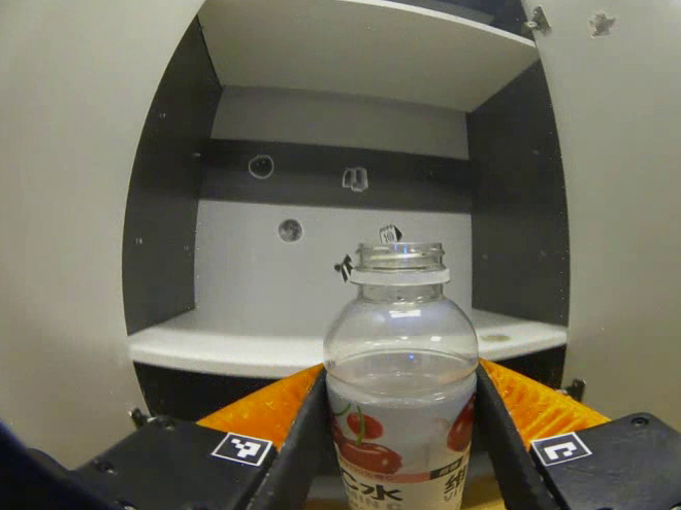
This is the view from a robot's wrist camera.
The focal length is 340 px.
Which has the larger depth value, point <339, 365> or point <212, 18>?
point <212, 18>

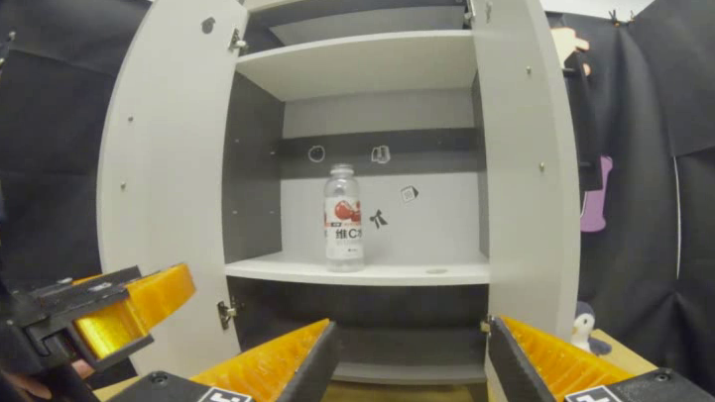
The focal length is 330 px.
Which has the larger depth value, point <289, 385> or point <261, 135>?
point <261, 135>

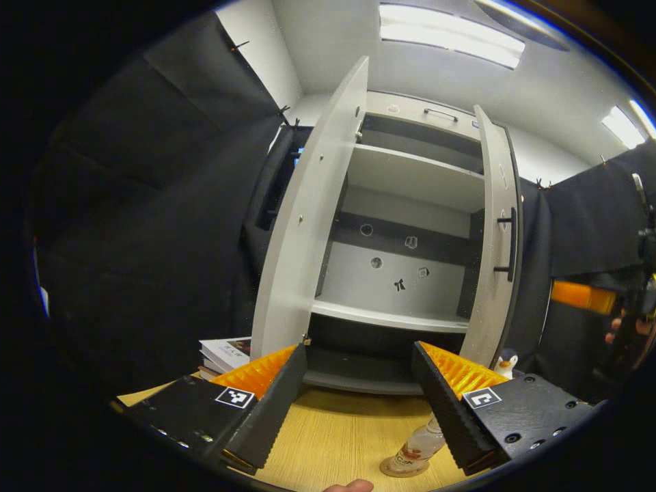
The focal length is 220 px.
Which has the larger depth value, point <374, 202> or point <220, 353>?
point <374, 202>

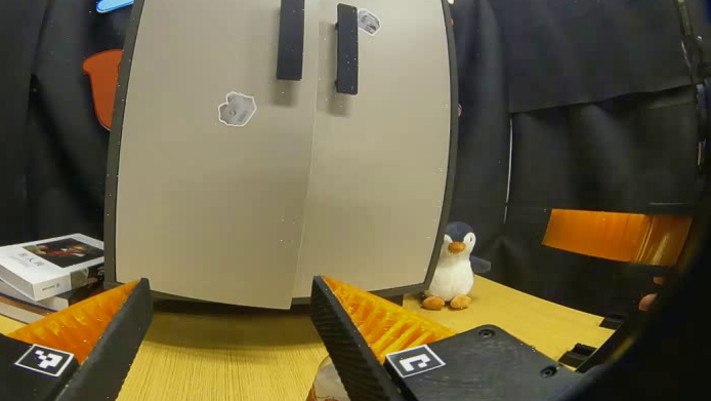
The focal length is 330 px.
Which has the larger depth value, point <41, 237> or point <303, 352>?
point <41, 237>

